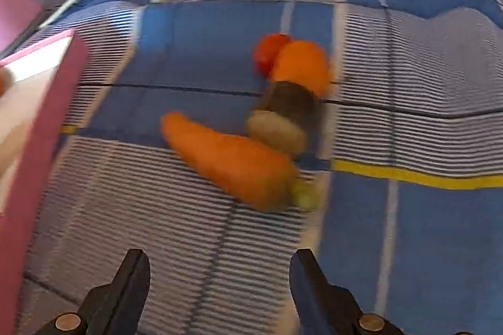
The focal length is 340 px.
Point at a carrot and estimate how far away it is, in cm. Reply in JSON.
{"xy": [252, 172], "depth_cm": 15.2}
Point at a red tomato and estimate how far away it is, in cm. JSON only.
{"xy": [270, 45], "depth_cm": 20.8}
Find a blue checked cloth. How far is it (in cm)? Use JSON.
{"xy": [485, 160], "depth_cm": 14.1}
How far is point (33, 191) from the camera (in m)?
0.192
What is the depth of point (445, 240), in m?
0.130
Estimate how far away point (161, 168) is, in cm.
19.5
